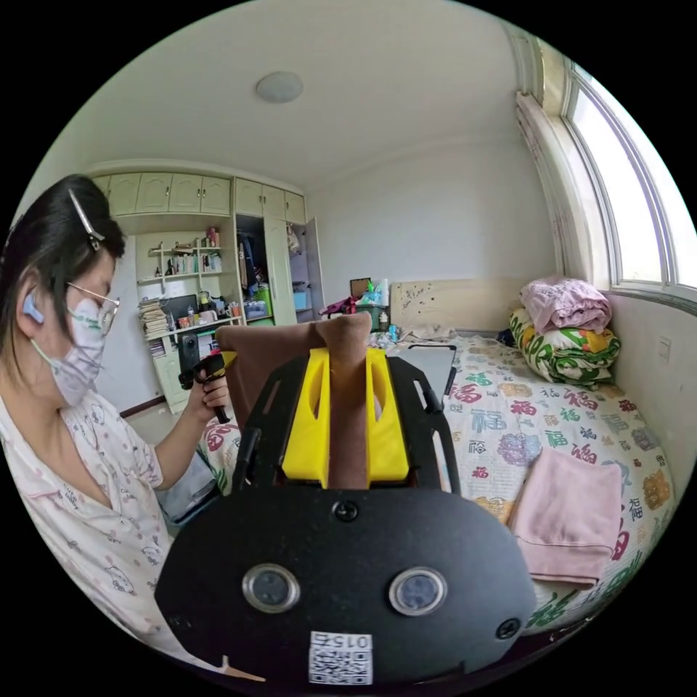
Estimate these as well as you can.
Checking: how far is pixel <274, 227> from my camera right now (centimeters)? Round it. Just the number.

271

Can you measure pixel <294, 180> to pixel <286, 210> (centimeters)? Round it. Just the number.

53

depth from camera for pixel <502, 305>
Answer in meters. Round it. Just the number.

1.81

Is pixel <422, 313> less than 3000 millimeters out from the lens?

yes

